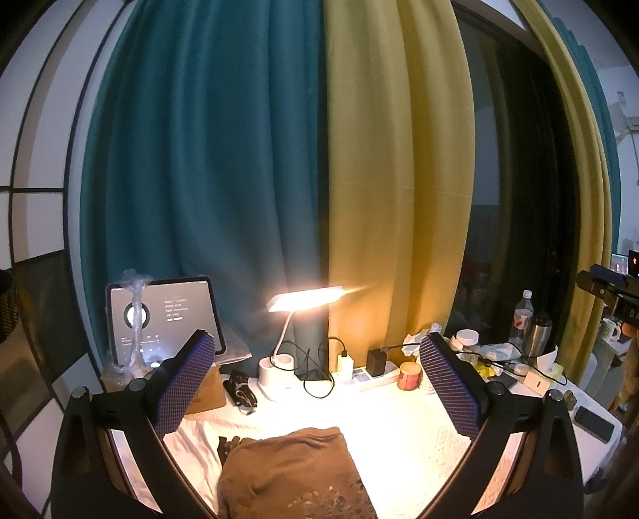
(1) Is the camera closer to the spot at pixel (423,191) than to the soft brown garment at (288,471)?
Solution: no
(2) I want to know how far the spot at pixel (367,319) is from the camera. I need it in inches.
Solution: approximately 22.3 in
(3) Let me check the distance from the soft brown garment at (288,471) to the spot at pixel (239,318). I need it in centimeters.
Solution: approximately 34.4 cm
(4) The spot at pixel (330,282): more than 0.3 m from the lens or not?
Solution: yes
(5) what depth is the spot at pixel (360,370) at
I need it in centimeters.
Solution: approximately 60.5 cm
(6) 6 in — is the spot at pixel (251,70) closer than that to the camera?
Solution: no
